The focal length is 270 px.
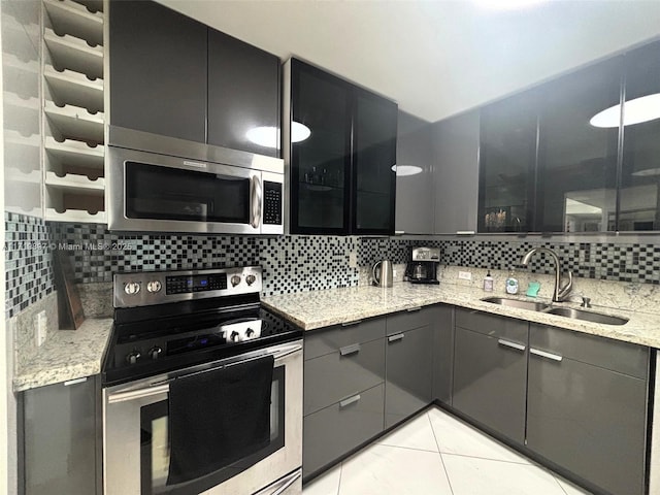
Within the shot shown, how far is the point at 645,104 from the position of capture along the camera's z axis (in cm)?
127

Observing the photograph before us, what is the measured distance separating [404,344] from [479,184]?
1.24 m

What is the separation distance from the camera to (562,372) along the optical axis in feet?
4.39

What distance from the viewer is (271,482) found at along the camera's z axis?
1.15 m

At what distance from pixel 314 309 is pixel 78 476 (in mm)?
1006

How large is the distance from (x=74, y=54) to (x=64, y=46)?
1.5 inches

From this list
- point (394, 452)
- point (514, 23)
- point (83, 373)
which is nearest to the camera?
point (83, 373)

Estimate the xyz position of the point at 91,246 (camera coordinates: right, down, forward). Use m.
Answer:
(-1.11, 0.00, 1.24)

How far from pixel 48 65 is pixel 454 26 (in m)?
1.59

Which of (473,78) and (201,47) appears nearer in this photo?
(201,47)

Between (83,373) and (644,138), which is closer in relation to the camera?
(83,373)

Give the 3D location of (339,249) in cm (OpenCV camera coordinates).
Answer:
(8, 1, 211)

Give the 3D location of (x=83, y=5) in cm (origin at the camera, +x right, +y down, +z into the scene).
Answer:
(-92, -91, 100)

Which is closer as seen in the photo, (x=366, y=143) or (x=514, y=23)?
(x=514, y=23)

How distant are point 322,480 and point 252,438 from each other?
1.98ft

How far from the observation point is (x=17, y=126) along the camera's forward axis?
777 mm

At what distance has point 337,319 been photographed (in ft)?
4.37

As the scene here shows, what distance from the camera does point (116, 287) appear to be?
48.8 inches

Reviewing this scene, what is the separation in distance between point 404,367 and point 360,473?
0.60m

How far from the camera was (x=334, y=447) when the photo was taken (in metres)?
1.37

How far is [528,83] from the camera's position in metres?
1.61

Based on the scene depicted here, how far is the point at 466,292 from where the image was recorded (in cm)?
206

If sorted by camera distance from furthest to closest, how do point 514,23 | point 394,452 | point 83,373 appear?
point 394,452
point 514,23
point 83,373
